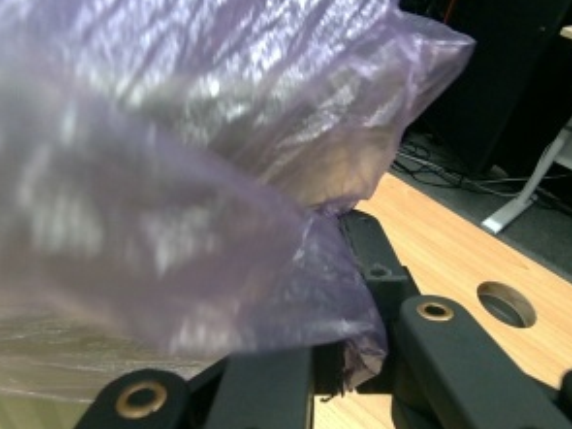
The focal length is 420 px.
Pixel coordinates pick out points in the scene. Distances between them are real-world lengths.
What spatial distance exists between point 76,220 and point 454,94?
199.0cm

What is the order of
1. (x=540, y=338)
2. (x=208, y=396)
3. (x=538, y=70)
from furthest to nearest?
(x=538, y=70) → (x=540, y=338) → (x=208, y=396)

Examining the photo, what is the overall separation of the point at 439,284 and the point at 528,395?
315mm

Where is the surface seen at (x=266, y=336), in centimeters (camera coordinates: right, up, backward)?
(-0.3, -1.9, -6.6)

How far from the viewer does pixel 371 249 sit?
88 millimetres

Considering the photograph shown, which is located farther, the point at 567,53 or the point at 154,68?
the point at 567,53

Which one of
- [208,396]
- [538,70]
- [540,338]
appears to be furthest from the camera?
[538,70]

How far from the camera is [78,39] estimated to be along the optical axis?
69 millimetres

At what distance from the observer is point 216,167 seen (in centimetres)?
7.3

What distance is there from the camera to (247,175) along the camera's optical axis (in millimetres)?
77

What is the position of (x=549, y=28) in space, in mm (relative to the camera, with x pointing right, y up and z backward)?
(852, 602, -1327)

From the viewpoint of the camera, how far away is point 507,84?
1.51 m

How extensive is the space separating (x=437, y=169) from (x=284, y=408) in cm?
198.9

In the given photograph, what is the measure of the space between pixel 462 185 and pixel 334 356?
1.95m

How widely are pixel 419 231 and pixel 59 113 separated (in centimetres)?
37.6

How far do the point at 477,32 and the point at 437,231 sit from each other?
1585mm

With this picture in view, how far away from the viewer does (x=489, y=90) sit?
1.60 meters

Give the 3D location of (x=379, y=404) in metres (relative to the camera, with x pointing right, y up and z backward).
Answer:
(0.056, -0.114, -0.252)

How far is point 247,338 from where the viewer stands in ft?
0.21

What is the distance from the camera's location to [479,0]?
1.64 m

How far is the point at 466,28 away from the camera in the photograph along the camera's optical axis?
1.73 meters

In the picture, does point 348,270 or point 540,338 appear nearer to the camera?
point 348,270
